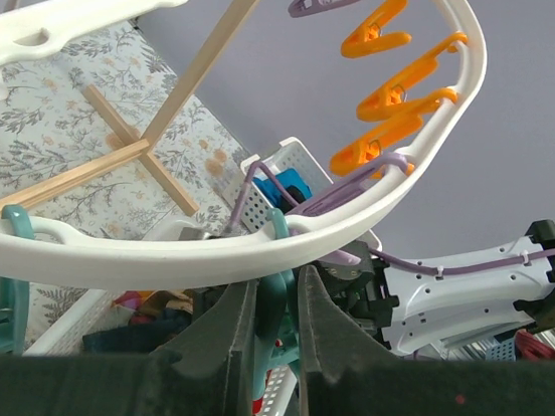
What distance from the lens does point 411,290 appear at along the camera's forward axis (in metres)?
0.478

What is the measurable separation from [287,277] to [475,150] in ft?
2.464

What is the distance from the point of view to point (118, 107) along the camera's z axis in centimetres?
76.5

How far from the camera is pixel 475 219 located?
0.837m

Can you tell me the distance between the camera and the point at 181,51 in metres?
0.945

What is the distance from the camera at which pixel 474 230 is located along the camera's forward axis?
2.787ft

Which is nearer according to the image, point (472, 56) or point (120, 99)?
point (472, 56)

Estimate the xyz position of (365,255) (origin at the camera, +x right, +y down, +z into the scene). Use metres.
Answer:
(0.088, 0.048, 0.432)

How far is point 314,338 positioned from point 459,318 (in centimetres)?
53.2

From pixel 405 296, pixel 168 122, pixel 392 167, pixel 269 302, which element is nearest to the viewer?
pixel 269 302

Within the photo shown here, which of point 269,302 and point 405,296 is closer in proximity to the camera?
point 269,302

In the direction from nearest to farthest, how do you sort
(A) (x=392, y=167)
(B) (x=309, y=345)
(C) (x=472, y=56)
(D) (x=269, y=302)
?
1. (B) (x=309, y=345)
2. (D) (x=269, y=302)
3. (A) (x=392, y=167)
4. (C) (x=472, y=56)

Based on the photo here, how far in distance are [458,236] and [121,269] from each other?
0.872 m

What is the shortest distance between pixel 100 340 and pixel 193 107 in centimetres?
53.5

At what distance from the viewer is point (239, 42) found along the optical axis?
0.878m

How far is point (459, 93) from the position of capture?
20.4 cm

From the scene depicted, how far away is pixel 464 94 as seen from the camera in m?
0.201

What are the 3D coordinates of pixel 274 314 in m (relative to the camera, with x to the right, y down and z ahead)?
(-0.001, 0.030, 0.122)

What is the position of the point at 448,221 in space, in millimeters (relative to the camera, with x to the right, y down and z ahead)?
(346, 27, 863)

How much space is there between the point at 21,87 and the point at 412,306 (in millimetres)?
643

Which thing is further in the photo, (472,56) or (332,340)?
(472,56)

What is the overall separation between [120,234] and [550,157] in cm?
71.5

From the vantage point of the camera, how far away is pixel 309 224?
0.409ft
